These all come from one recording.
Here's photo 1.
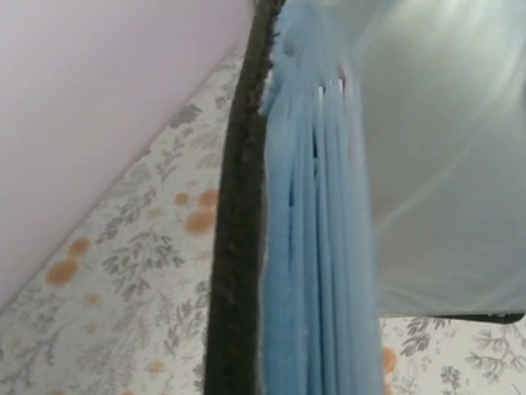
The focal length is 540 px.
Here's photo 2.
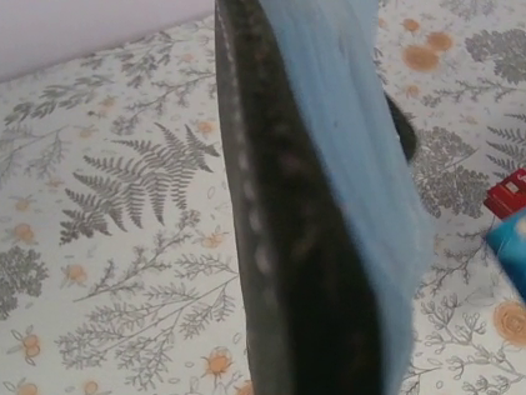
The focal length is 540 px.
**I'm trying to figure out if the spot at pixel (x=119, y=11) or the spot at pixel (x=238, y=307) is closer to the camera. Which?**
spot at pixel (x=238, y=307)

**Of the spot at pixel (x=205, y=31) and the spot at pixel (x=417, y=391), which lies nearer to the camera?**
spot at pixel (x=417, y=391)

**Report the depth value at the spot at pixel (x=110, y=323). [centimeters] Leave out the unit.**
40.3

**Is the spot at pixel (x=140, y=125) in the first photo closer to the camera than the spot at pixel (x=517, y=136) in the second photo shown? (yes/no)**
No.

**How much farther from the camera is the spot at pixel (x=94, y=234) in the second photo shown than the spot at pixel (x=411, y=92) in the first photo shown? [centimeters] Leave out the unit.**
35.1

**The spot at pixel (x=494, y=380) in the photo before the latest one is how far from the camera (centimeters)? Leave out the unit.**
46.7

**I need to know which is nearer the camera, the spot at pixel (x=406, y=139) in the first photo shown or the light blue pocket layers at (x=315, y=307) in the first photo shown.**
light blue pocket layers at (x=315, y=307) in the first photo shown

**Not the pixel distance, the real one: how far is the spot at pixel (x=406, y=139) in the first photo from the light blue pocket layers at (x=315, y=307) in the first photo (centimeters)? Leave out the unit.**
4.6

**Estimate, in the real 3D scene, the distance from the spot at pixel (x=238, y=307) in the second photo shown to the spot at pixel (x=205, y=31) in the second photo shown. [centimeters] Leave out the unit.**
31.8

